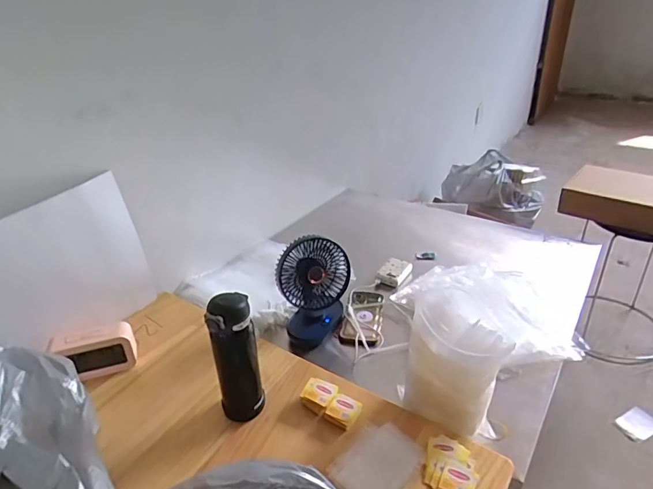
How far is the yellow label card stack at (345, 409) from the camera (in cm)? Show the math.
Edge pixels: (328, 405), (356, 419)
Physical size: about 4.9 cm
Size in the image = sqrt((356 - 328)^2 + (419 - 405)^2) = 31 px
Focal length: about 460 px
Distance = focal length * physical size / size in the image = 460 * 4.9 / 31 = 72.7 cm
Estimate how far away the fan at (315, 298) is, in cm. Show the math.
Edge pixels: (310, 235), (310, 350)
Physical size: about 23.7 cm
Size in the image = 350 - 235 = 115 px
Distance = focal length * physical size / size in the image = 460 * 23.7 / 115 = 94.8 cm
